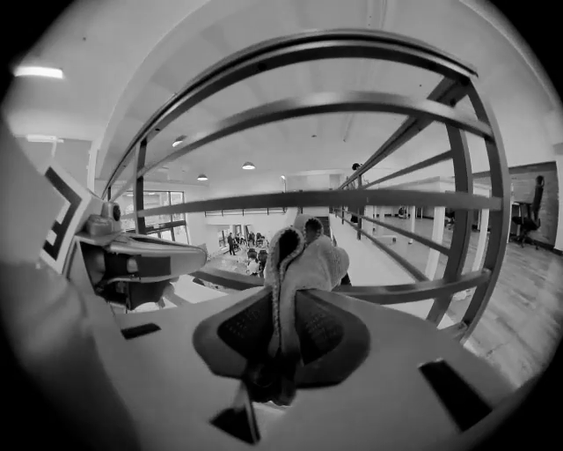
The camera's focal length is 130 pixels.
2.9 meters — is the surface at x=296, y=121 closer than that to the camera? no
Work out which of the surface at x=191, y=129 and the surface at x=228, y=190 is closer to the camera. surface at x=191, y=129
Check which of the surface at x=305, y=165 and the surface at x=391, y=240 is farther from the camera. surface at x=305, y=165
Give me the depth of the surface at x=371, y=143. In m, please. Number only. 4.99
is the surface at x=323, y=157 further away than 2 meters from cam yes
